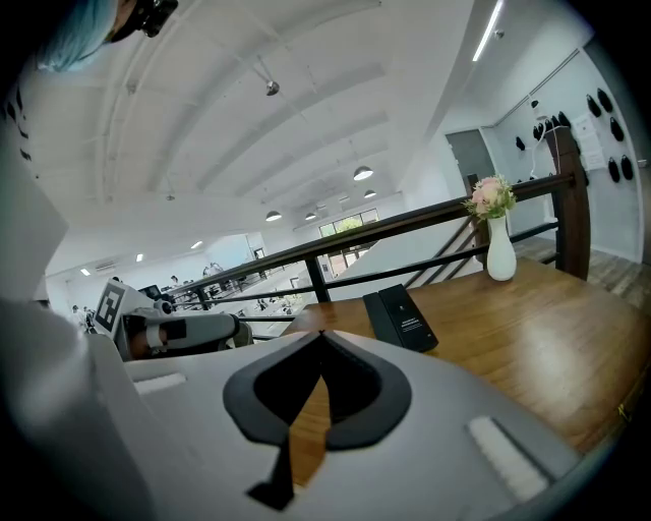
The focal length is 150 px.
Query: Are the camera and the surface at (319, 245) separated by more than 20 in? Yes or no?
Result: Yes
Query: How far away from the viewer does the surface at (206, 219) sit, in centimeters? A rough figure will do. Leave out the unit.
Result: 453
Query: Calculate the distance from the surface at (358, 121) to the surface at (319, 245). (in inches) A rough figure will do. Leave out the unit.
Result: 175
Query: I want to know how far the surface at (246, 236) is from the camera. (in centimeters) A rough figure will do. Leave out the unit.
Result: 563
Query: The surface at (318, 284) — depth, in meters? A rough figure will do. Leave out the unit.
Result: 1.00
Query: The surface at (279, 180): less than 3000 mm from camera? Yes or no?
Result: No
